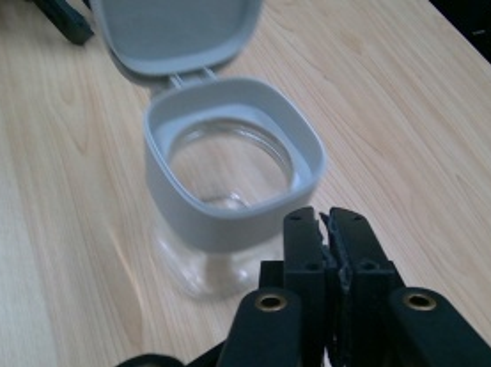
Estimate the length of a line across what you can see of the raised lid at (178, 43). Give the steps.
Real size ≈ 6.6 cm
Edges: (105, 43), (245, 43)
Apparent size = 245 - 105 = 140 px
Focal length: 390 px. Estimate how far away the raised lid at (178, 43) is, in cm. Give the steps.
Depth = focal length × real size / apparent size = 390 × 6.6 / 140 = 18.4 cm
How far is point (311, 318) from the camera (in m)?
0.078
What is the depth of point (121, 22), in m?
0.168
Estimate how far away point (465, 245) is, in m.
0.316
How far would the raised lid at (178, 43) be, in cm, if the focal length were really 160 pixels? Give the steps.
Depth = focal length × real size / apparent size = 160 × 6.6 / 140 = 7.5 cm
